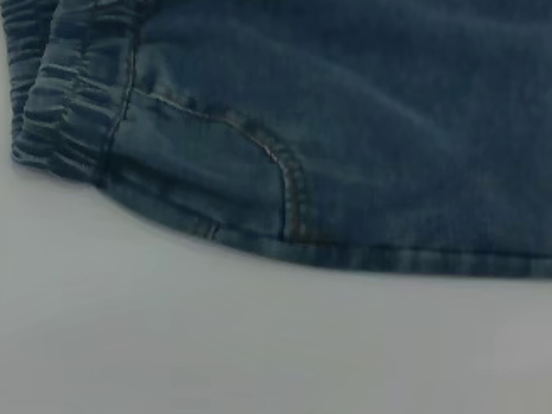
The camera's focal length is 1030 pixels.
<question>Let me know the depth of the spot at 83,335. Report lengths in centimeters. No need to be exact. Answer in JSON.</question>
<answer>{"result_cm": 41}</answer>
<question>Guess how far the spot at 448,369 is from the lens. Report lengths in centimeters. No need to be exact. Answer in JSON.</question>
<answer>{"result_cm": 42}</answer>
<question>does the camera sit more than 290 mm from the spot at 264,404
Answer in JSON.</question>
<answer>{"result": true}</answer>
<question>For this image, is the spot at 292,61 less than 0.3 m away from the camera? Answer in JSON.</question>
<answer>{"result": false}</answer>
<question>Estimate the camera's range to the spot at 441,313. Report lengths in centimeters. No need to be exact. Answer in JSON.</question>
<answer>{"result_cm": 43}</answer>
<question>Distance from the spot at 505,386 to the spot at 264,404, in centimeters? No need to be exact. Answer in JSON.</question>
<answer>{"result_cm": 10}</answer>
